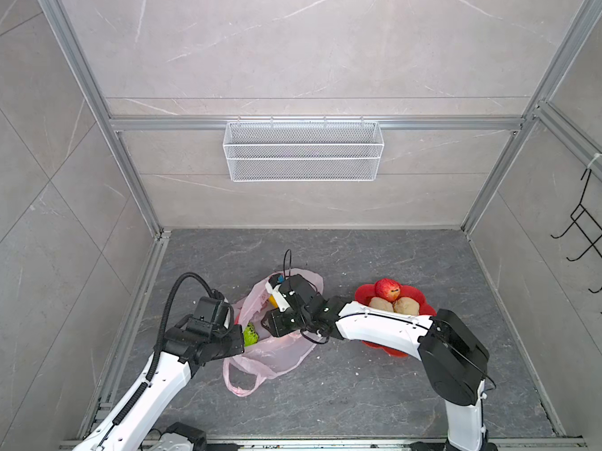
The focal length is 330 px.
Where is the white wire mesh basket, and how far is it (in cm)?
(252, 153), 90.8 cm
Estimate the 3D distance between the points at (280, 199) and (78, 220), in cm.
61.3
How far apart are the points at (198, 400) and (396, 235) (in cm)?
85.7
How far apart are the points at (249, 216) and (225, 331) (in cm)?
59.8
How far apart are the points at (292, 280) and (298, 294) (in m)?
0.044
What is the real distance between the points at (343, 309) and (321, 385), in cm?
32.2
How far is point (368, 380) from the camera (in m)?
0.874
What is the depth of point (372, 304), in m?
0.976
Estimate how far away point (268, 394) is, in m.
0.852
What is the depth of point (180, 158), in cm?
104.3
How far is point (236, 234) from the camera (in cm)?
121.6
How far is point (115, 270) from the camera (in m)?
1.002
